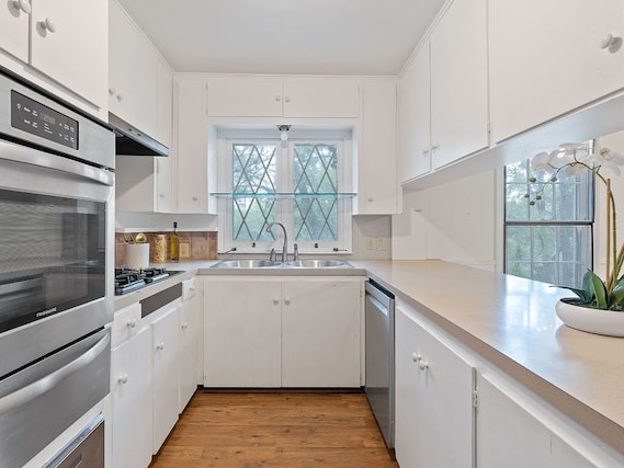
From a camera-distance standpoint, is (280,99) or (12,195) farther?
(280,99)

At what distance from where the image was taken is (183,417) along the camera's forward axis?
204 cm

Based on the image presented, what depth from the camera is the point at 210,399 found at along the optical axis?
2.26 metres

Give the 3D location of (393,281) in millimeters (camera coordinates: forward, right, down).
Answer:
(1760, 395, 231)

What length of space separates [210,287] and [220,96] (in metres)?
1.36

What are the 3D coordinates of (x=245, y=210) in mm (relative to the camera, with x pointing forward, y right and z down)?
(2905, -552, -189)

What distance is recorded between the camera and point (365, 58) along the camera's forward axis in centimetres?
235

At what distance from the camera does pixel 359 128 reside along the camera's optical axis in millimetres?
2617

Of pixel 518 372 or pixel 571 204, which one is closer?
pixel 518 372

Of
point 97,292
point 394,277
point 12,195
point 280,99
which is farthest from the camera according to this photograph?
point 280,99

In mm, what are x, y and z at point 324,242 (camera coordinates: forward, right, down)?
(2919, 95, 72)

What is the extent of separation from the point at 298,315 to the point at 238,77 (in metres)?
1.73

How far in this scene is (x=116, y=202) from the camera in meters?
2.17

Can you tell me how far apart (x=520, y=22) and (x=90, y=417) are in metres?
1.85

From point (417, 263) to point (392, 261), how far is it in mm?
207

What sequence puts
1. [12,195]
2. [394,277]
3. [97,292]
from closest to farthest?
[12,195] < [97,292] < [394,277]

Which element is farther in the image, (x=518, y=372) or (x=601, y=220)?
(x=601, y=220)

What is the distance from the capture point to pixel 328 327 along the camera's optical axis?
2329 mm

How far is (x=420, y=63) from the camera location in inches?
86.1

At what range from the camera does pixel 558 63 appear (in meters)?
1.08

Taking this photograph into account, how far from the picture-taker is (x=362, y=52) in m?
2.26

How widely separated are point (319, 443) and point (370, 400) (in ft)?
1.45

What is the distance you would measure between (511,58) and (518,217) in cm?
189
